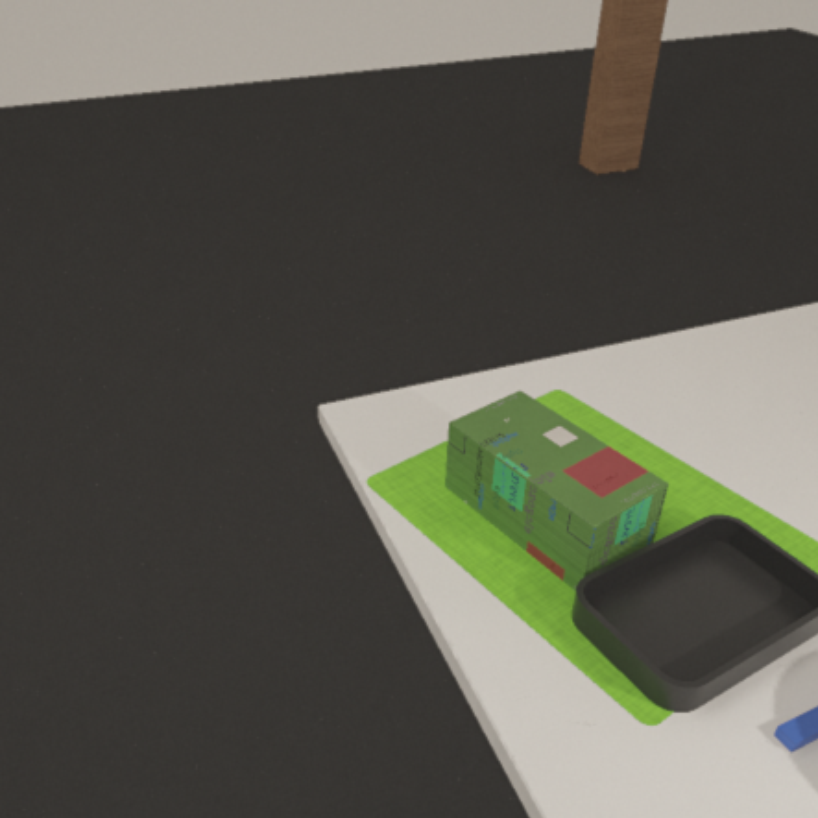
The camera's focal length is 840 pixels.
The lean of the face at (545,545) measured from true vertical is 0 degrees.
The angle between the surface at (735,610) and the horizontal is 0 degrees.
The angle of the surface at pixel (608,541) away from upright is 0 degrees.
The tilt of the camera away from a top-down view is 55 degrees.
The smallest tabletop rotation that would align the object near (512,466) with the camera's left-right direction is 52 degrees.
